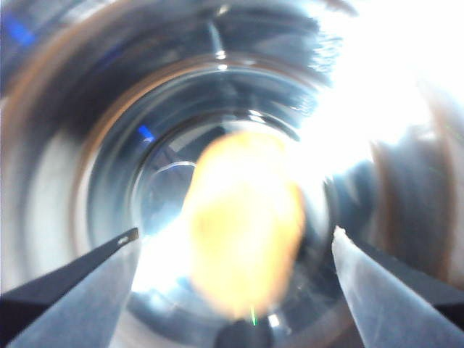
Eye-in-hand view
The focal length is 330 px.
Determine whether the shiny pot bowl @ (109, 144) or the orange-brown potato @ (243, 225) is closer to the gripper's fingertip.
orange-brown potato

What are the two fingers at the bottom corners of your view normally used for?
Gripping and holding objects

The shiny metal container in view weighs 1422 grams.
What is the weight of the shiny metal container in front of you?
1422 grams

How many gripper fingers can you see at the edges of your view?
Two

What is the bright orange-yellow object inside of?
A shiny metal container

